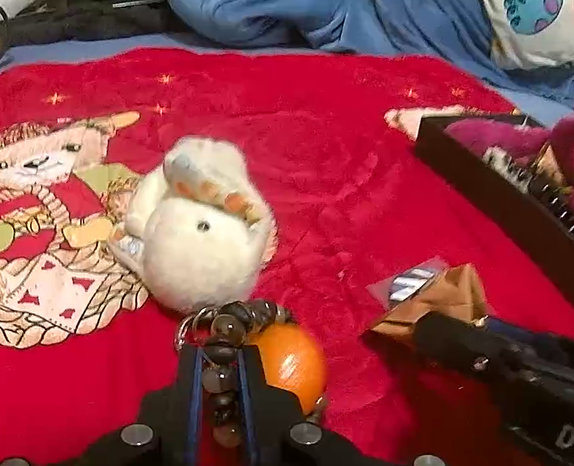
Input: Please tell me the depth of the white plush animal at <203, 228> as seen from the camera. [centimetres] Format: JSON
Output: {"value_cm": 17.1}
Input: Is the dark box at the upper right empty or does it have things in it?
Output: It has things in it
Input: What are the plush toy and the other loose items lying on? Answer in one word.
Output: Blanket
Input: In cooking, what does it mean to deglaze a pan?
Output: Adding liquid to loosen the browned bits
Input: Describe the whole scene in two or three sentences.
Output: A white plush toy lies on a red blanket printed with cartoon animals, near a round orange object and some dark beads held at the gripper. A crumpled brown wrapper or piece of paper lies to the right, and a dark box filled with assorted items sits at the upper right. Blue fabric is visible in the background.
